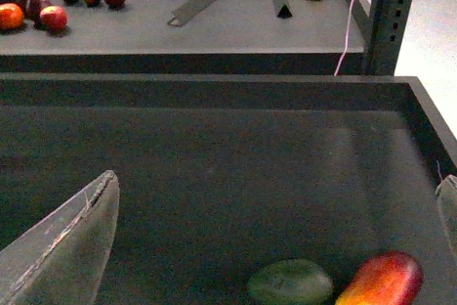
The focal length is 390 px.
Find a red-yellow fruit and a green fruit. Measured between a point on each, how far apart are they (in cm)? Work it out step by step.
Red-yellow fruit: at (380, 289), depth ≈ 42.8 cm
Green fruit: at (290, 284), depth ≈ 44.1 cm
Gap in the image plane ≈ 9.8 cm
Depth gap = 44.1 - 42.8 = 1.3 cm
Straight-line distance = √(gap in the image plane² + depth gap²) = √(9.8² + 1.3²) = 9.9 cm
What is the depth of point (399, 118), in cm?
77.8
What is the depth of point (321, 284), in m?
0.443
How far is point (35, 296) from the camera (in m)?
0.067
